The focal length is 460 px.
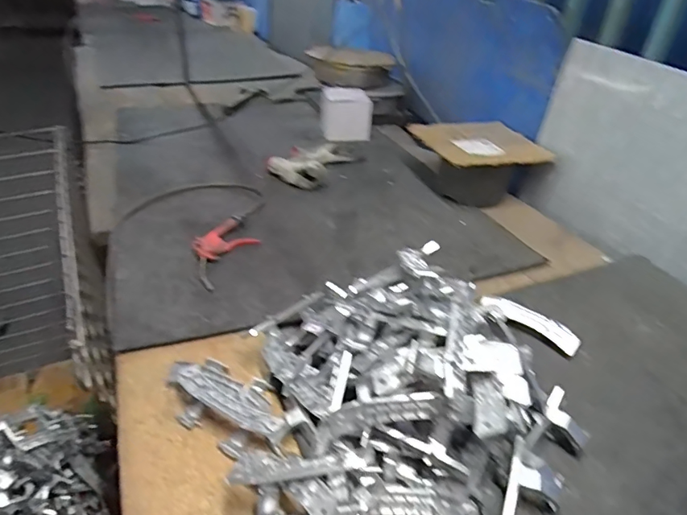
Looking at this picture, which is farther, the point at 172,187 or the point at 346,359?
the point at 172,187

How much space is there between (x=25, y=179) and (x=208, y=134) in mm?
452

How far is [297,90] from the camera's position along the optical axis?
172.0 centimetres

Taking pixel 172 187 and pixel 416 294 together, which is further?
pixel 172 187

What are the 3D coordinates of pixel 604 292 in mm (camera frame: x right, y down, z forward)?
(471, 63, 838)

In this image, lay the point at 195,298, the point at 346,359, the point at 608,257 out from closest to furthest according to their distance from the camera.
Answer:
the point at 346,359 < the point at 195,298 < the point at 608,257

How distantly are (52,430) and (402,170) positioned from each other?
1.078m

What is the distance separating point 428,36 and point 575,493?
4.300ft

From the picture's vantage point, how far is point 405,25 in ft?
4.787

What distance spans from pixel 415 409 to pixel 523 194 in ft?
2.849

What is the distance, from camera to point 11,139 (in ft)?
3.393

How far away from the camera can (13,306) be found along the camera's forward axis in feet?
4.219

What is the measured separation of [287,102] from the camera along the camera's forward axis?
5.553 ft

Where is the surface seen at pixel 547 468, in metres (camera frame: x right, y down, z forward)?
(0.236, 0.245, 0.537)

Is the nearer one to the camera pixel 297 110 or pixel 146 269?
pixel 146 269

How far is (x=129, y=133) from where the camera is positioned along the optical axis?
138.3 centimetres

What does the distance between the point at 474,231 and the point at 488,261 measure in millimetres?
118

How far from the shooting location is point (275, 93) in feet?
5.469

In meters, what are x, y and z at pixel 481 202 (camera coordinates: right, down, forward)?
(0.341, -0.136, 1.148)

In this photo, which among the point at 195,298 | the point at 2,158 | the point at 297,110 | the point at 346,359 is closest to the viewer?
the point at 346,359

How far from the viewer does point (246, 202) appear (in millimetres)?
1060

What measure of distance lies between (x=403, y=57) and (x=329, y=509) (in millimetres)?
1406

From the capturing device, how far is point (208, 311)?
2.448 ft
